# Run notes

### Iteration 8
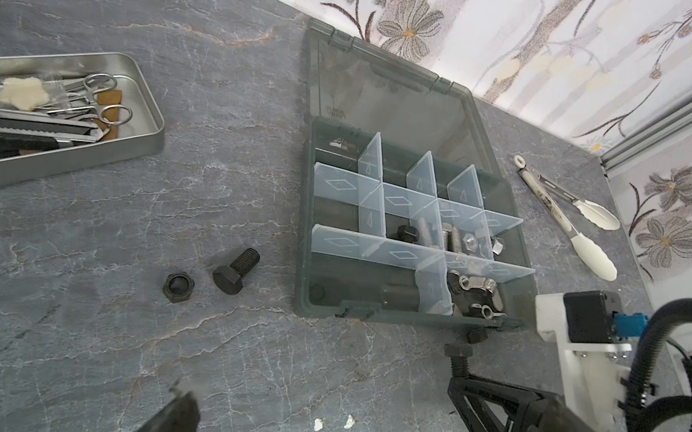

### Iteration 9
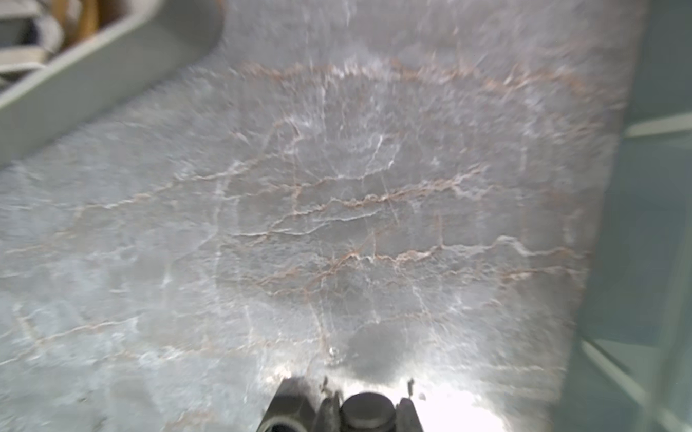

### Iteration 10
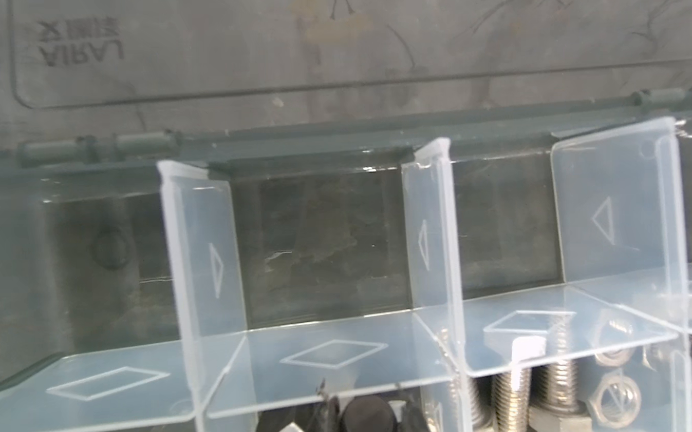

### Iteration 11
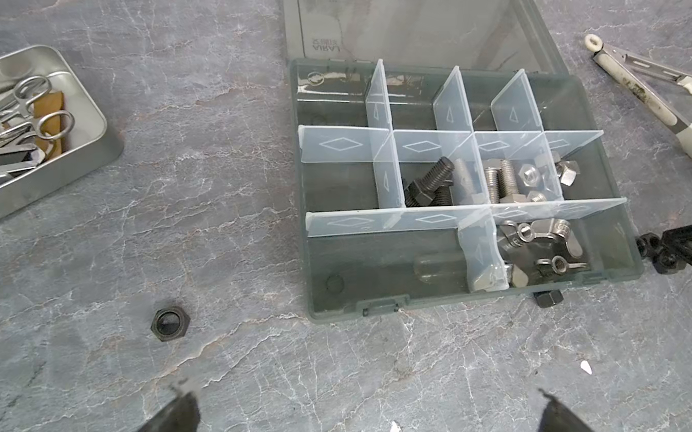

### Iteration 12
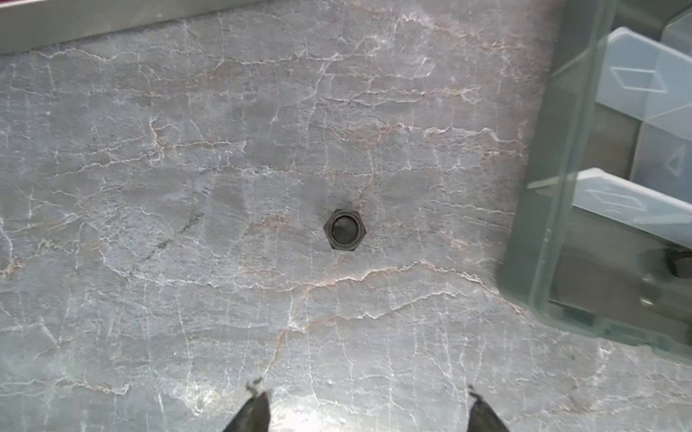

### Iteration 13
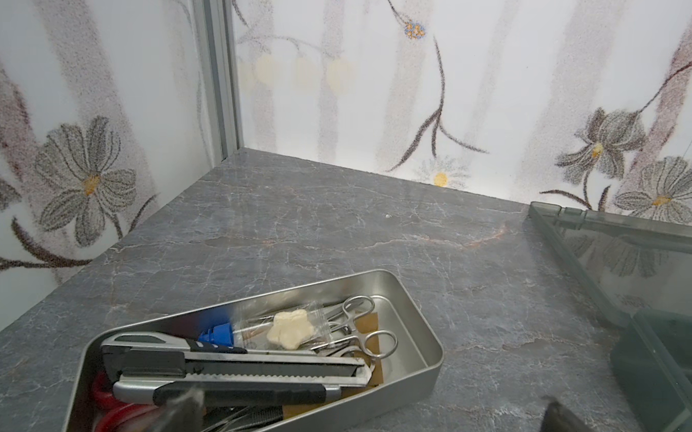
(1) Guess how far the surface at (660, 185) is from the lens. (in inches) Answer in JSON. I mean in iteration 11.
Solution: {"answer_in": 15}
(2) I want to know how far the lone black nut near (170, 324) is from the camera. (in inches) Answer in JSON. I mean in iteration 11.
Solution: {"answer_in": 10}
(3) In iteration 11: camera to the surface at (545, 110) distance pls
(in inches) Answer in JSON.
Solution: {"answer_in": 15}
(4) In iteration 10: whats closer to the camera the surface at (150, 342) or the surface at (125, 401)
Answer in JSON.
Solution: {"answer": "surface at (125, 401)"}
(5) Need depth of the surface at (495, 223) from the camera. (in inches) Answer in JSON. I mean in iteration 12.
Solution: {"answer_in": 8}
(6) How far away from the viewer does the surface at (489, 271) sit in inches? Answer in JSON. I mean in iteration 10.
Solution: {"answer_in": 6}
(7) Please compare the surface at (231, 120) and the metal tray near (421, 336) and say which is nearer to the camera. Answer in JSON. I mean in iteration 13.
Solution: {"answer": "metal tray near (421, 336)"}
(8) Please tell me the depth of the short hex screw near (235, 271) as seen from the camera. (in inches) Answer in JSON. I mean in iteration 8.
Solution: {"answer_in": 12}
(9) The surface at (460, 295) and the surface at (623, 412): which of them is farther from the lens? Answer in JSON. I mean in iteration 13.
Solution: {"answer": "surface at (460, 295)"}
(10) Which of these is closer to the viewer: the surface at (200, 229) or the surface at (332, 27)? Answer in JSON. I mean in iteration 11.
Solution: {"answer": "surface at (200, 229)"}
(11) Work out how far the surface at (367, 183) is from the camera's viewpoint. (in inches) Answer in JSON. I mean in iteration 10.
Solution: {"answer_in": 6}
